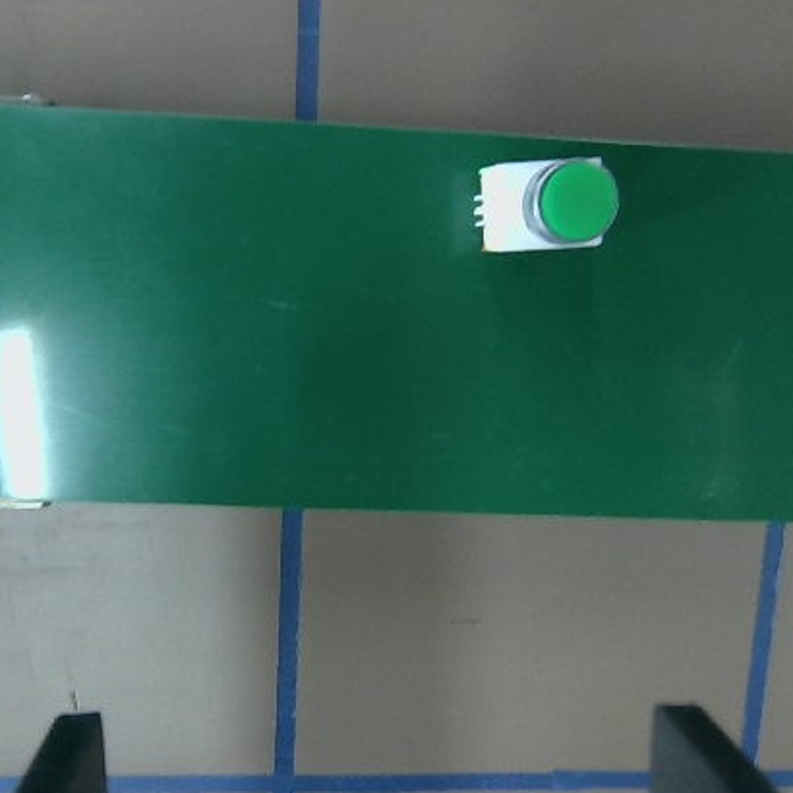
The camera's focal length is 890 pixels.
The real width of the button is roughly 3 centimetres.
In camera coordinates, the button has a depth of 32 centimetres.
